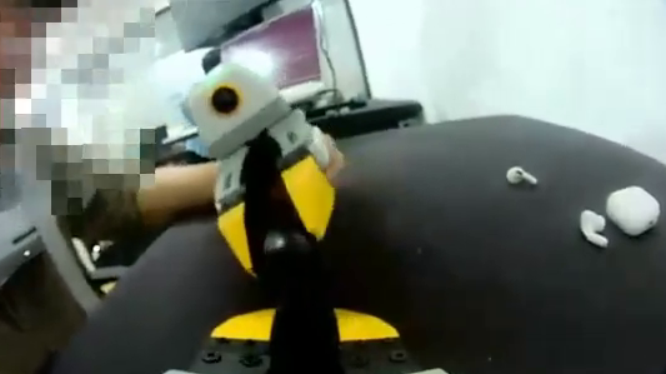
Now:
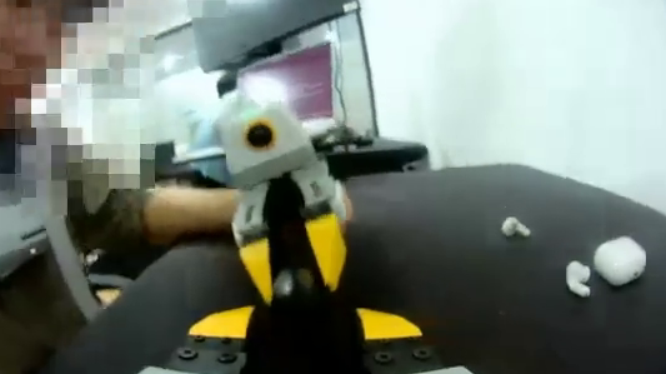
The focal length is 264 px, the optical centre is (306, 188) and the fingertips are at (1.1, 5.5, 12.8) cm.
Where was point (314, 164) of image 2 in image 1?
[288, 114]
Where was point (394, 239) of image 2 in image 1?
[391, 198]
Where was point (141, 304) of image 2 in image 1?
[141, 294]
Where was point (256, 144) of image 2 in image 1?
[224, 110]
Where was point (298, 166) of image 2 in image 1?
[272, 122]
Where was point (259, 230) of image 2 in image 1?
[236, 195]
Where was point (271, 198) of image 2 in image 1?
[248, 161]
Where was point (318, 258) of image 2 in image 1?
[297, 206]
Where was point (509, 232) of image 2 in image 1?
[514, 179]
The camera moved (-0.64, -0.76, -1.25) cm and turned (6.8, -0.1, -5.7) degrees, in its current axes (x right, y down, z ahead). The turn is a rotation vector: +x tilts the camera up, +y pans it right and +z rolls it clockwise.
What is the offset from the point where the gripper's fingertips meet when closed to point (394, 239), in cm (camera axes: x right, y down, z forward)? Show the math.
In image 1: (391, 198)
Lens distortion: small
Corrected for the turn = (391, 198) rotated by (-6.8, 0.1, 5.7) degrees = (390, 238)
Parallax in x = 390 - 394 = -4 px, too small to triangulate
Estimated depth ≈ 25.6 cm
Right of the camera ≈ 9.0 cm
Down from the camera ≈ 5.2 cm
Offset = (right, down, depth) - fingertips = (9.0, 5.2, 25.6) - (1.1, 5.5, 12.8) = (7.9, -0.3, 12.8) cm
Would the fingertips close on that exact spot? no
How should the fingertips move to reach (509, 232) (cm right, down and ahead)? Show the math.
In image 1: (514, 179)
Lens distortion: too large to triangulate
Estimated depth ≈ 20.3 cm
Right of the camera ≈ 20.2 cm
Down from the camera ≈ 4.3 cm
Offset = (right, down, depth) - fingertips = (20.2, 4.3, 20.3) - (1.1, 5.5, 12.8) = (19.1, -1.2, 7.5) cm
Would the fingertips close on that exact spot? no
